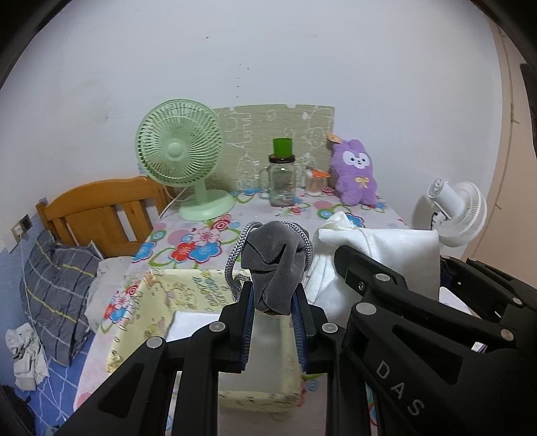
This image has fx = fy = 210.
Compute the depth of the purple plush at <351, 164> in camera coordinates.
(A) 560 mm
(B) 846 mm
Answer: A
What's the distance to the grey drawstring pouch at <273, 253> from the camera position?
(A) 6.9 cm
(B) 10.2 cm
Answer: B
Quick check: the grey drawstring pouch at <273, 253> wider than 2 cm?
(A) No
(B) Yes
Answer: B
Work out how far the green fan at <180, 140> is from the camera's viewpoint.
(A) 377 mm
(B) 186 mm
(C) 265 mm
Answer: A
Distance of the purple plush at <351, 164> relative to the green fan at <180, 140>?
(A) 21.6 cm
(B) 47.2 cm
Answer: B
